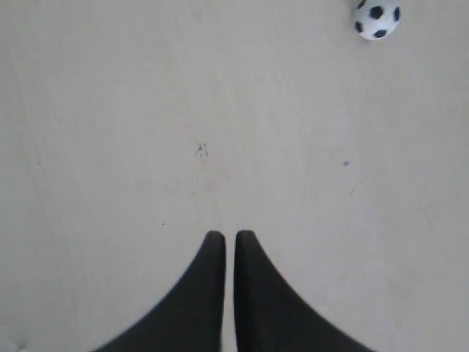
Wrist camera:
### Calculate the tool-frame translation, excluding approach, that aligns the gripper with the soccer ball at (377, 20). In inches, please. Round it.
5 in right; 3 in up.

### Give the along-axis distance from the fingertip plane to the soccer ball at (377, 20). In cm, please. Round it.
23 cm.

